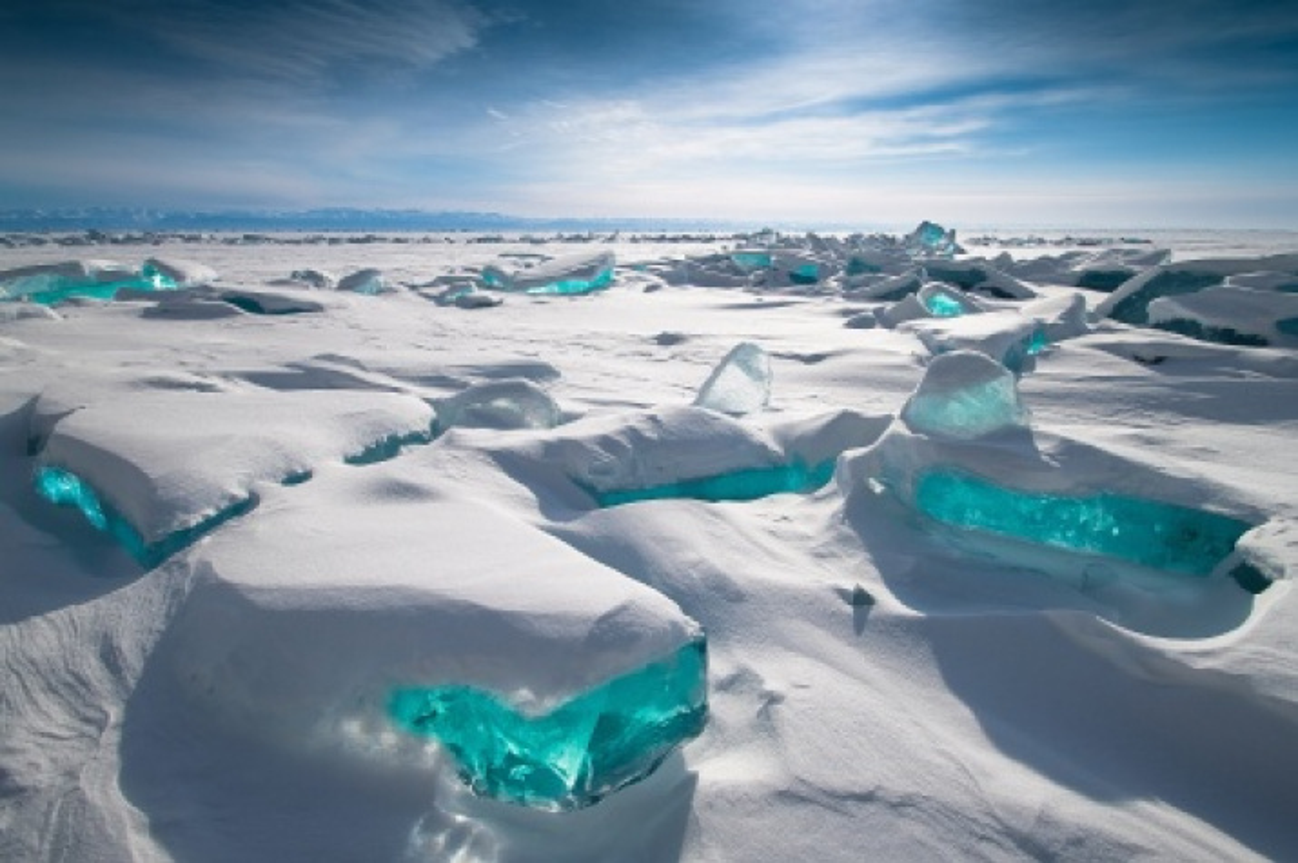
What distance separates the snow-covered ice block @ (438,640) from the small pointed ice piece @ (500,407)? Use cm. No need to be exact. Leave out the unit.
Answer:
157
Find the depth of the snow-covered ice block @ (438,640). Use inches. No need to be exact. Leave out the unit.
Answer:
57
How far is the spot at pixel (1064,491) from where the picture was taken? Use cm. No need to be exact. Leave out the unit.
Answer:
227
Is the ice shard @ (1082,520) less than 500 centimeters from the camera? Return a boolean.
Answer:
True
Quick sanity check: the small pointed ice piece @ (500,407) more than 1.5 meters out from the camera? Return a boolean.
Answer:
True
